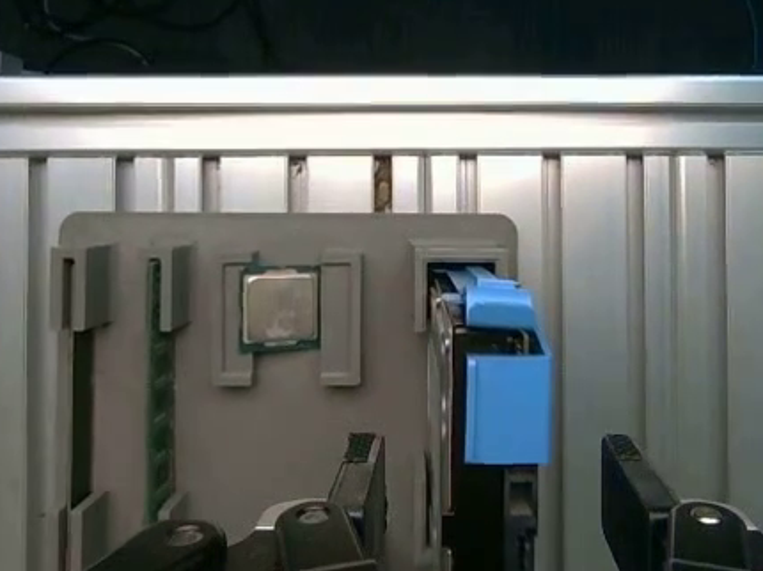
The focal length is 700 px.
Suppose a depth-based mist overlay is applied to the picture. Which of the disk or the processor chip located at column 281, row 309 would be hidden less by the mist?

The disk

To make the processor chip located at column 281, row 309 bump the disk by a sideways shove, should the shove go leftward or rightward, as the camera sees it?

Rightward

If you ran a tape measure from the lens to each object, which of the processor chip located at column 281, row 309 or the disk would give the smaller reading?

The disk

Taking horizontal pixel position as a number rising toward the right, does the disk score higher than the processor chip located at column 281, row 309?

Yes

